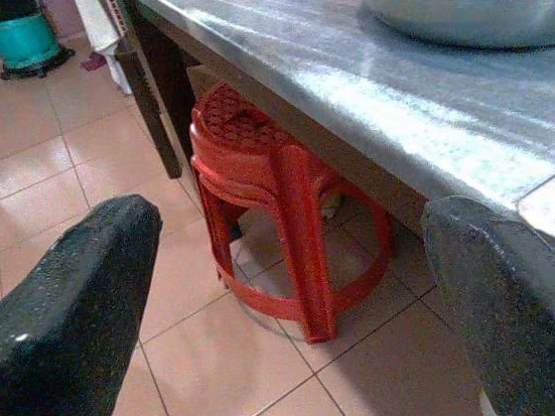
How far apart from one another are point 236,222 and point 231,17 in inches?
32.64

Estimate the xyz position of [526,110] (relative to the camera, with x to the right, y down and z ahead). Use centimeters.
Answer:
(8.9, -3.5, 14.3)

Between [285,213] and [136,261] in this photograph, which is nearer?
[136,261]

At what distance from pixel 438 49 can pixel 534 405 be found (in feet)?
0.539

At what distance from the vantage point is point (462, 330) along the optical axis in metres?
0.084

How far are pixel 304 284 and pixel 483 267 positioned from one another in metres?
0.637

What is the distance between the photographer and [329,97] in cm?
17.4

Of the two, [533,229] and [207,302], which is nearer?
[533,229]

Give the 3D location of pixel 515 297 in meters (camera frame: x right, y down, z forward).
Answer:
(0.038, 0.014, 0.065)

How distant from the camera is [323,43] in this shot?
0.212 metres

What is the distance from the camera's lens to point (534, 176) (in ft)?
0.388

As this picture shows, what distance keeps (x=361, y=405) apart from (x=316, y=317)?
0.182 meters

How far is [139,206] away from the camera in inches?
3.41

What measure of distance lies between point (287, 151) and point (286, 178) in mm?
44

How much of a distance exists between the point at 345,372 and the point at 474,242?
0.812 metres

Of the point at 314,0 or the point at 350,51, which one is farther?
the point at 314,0

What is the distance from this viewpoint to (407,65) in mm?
180

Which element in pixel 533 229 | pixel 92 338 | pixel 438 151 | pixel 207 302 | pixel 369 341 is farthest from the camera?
pixel 207 302

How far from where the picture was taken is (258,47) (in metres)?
0.225

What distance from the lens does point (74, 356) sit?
61 mm

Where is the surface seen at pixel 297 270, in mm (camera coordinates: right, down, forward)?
(33, 102, 674)

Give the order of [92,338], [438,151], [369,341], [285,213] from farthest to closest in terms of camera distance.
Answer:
1. [369,341]
2. [285,213]
3. [438,151]
4. [92,338]

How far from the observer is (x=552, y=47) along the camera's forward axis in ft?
0.549
